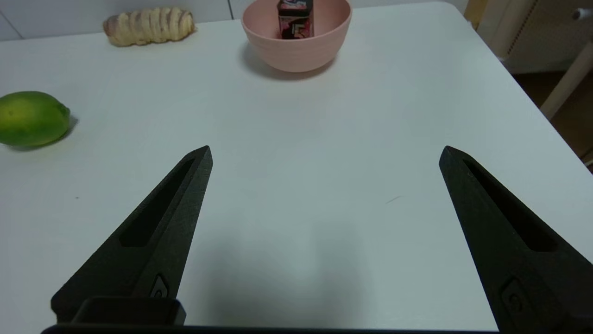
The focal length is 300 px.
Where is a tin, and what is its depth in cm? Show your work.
Pixel: (295, 18)
Edge pixels: (278, 19), (313, 19)
Size in pixels = 313 - 278 = 35 px
Real size ≈ 4.6 cm
Depth = focal length × real size / size in pixels = 300 × 4.6 / 35 = 39.4 cm
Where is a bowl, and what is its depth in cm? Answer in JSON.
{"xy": [296, 51], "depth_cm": 36.2}
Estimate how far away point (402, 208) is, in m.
0.292
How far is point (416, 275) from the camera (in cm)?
25.2
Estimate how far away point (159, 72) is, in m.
0.468
